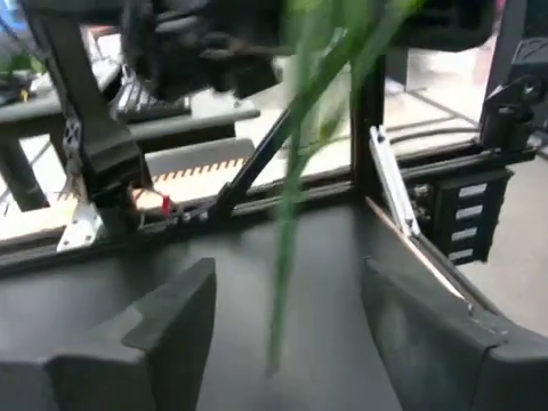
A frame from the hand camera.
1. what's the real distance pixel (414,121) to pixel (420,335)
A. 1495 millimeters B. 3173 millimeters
B.
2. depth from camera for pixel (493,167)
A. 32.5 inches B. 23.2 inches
B.
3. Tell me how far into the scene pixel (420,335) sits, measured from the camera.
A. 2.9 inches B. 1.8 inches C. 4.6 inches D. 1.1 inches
A.
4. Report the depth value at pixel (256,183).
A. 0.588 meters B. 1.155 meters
A.
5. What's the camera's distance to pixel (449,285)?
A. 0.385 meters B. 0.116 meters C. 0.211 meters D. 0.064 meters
A.
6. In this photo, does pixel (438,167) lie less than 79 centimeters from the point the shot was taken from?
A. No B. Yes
B.
